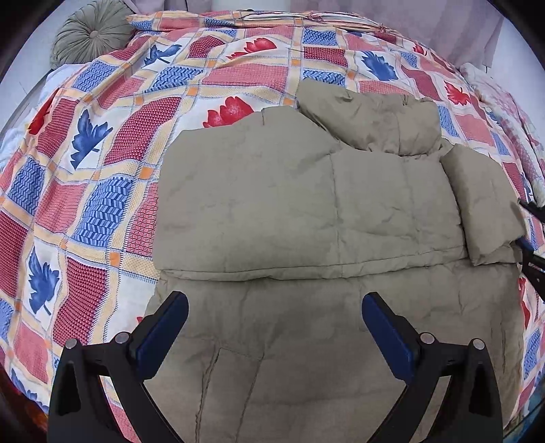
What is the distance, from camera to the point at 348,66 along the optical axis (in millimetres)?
309

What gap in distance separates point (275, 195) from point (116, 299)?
21.0 cm

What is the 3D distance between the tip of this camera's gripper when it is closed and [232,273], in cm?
5.2

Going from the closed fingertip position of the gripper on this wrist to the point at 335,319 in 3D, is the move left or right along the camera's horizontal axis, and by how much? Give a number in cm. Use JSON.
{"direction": "right", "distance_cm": 5.2}

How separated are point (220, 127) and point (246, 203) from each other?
106 millimetres

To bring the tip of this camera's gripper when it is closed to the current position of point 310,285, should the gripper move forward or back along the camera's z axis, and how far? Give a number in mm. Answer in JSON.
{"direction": "forward", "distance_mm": 45}

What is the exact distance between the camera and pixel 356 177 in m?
0.20

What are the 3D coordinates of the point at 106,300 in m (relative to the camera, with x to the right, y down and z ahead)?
(-0.196, 0.078, 0.178)

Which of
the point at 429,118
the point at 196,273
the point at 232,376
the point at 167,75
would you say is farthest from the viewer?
the point at 167,75

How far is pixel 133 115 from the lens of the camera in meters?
0.26

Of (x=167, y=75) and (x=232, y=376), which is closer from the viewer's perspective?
(x=232, y=376)

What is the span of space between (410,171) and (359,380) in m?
0.24

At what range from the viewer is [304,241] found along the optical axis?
0.18m

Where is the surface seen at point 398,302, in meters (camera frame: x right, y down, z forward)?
(0.119, 0.066, 0.169)

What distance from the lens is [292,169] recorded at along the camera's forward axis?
0.20 meters

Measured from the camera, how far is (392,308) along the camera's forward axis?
16.6cm

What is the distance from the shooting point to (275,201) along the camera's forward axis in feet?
0.61

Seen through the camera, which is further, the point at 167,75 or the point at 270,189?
the point at 167,75

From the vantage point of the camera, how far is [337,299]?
0.17m

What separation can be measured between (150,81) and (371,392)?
1.882ft

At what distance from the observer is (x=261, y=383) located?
0.453 ft

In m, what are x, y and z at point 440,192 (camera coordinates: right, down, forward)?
(0.209, -0.050, 0.200)

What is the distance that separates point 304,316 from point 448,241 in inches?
7.33

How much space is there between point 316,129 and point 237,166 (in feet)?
0.39

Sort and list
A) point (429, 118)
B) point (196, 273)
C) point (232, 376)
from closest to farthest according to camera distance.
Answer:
point (232, 376) → point (196, 273) → point (429, 118)

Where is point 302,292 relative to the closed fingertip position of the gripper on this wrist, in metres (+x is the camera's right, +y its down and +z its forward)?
(0.024, 0.016, 0.042)

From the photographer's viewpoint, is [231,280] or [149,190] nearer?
[231,280]
